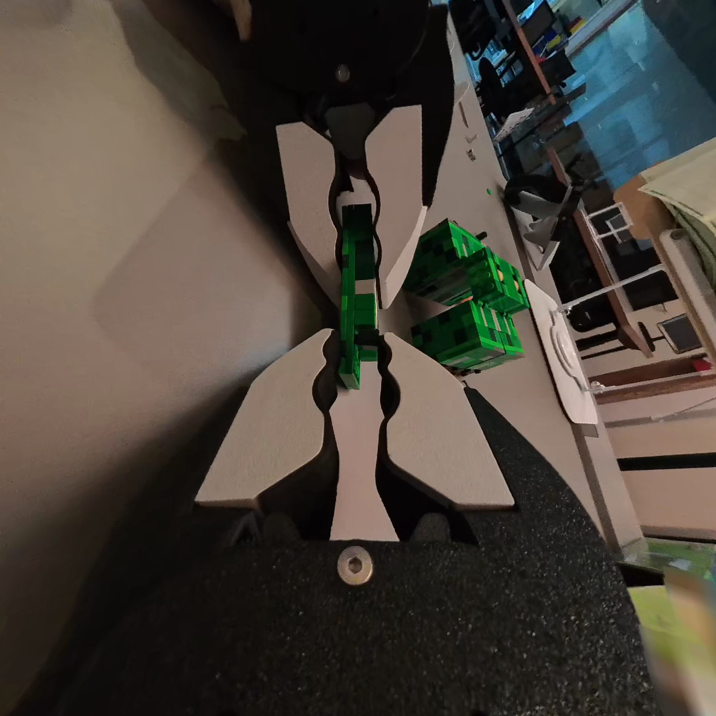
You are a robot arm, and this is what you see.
The camera's distance to pixel column 302, row 41 comes out to 13 centimetres.
Of pixel column 525, row 277 and pixel column 314, row 210, the one sitting further away is pixel column 525, row 277.
The real-world distance between pixel column 49, row 87 and pixel column 302, row 41 is approximately 10 centimetres.
Looking through the camera, pixel column 549, row 476 is about 7 centimetres away.
Pixel column 525, row 277 and pixel column 314, row 210 are 46 centimetres apart.
The depth offset of pixel column 506, row 57 relative to pixel column 49, row 87 is 301 centimetres.
